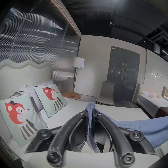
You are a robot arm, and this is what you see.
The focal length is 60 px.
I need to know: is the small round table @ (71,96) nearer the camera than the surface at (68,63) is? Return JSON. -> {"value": true}
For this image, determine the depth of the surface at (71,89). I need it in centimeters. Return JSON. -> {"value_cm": 251.6}
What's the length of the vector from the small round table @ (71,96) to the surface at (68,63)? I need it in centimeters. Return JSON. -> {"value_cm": 110.7}
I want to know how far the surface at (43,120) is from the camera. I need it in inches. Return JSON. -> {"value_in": 20.1}
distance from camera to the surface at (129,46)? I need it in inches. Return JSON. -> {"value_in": 75.9}
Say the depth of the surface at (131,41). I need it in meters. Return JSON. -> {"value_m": 1.784}
